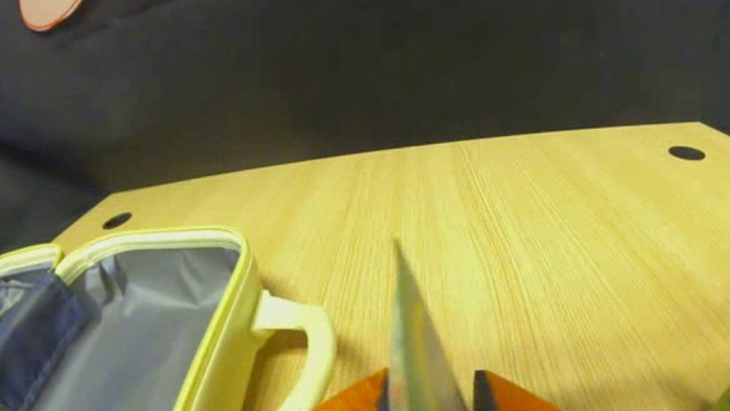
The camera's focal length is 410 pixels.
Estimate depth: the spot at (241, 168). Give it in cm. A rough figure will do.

about 62 cm

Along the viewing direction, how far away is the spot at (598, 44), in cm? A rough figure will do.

about 46 cm

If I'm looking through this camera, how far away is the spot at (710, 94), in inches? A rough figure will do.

about 18 in

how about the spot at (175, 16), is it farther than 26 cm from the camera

yes

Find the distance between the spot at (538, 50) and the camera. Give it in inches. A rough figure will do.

about 19 in

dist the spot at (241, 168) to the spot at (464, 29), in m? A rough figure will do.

about 0.41 m

